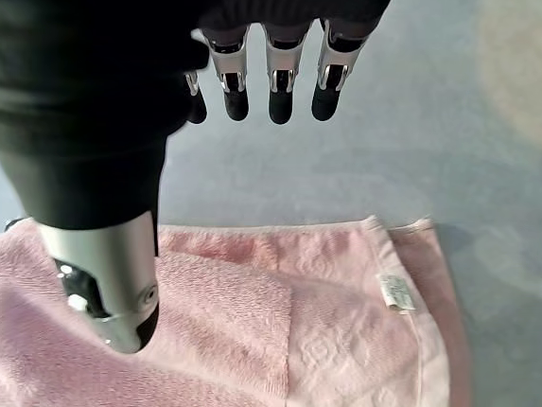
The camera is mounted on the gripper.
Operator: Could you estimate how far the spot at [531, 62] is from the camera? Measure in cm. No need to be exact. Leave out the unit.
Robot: 25
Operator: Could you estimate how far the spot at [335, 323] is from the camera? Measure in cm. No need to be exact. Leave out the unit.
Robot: 19
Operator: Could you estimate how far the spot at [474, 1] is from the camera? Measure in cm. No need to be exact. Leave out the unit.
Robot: 25
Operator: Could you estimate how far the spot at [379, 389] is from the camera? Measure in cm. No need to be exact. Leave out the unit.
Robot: 19
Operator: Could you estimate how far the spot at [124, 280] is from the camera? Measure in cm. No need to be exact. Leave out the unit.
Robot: 7
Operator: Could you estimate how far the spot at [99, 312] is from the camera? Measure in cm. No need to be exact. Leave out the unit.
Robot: 7
